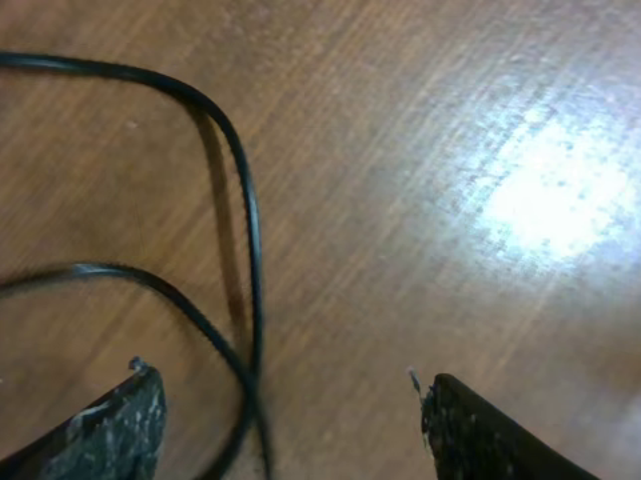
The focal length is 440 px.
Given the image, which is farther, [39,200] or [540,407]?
[540,407]

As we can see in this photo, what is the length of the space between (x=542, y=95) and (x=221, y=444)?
152 mm

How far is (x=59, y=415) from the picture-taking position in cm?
11.7

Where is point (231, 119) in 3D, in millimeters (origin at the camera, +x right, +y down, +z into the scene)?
(-26, -36, 127)

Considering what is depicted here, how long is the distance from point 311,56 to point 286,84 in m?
0.012

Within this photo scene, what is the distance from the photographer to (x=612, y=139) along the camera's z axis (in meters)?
0.153

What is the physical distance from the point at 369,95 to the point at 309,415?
100 mm

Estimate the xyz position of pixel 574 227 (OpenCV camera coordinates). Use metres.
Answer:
(0.087, -0.004, 0.150)

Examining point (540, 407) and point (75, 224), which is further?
point (540, 407)

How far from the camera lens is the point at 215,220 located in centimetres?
12.6

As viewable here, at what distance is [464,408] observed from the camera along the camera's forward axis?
80mm

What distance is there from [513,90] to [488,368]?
0.093 meters

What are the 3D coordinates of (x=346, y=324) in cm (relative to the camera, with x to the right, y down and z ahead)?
(0.8, 2.6, 13.4)

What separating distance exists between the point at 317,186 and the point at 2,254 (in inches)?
3.53

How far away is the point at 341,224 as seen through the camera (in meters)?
0.133

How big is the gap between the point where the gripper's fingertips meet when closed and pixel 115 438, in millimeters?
40

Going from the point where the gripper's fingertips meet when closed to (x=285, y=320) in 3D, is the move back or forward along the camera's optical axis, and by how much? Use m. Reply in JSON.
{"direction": "forward", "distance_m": 0.035}

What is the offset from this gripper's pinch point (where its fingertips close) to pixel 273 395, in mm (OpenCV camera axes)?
(-10, 13, 34)

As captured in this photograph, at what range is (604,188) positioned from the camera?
0.500 ft

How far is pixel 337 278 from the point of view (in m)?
0.133

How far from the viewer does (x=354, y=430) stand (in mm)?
135

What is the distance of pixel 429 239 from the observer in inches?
5.48

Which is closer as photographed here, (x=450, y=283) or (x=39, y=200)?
(x=39, y=200)

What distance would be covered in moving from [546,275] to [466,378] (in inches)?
1.74

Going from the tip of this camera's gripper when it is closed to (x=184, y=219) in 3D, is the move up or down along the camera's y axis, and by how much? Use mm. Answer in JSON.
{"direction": "up", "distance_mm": 40}
